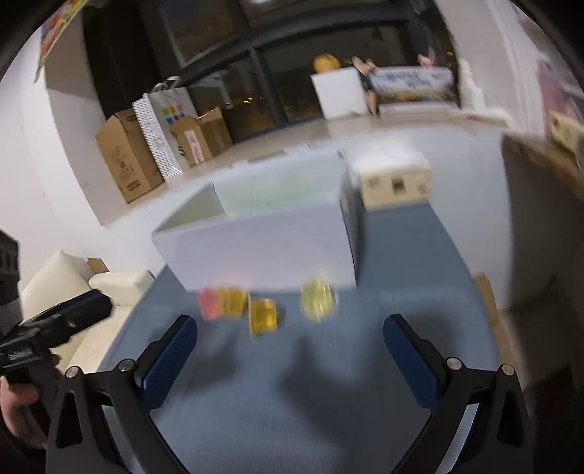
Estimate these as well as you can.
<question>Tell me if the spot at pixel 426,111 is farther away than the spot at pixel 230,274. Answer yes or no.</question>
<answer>yes</answer>
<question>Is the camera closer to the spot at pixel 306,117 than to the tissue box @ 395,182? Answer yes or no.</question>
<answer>no</answer>
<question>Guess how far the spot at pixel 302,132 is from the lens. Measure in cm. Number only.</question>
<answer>59.6</answer>
